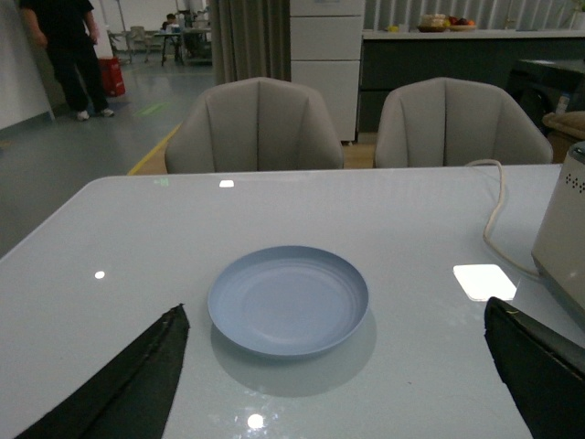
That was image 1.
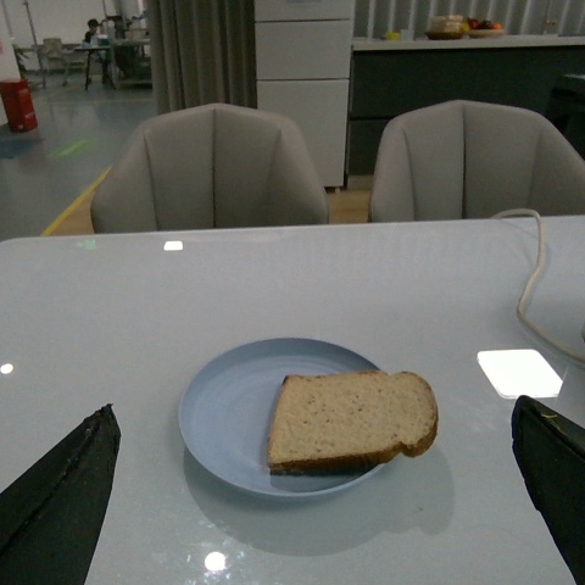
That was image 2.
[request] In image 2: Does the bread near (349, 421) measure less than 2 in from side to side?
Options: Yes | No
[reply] No
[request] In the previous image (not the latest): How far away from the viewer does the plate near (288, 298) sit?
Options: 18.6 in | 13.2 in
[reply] 18.6 in
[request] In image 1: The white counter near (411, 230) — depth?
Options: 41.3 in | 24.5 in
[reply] 24.5 in
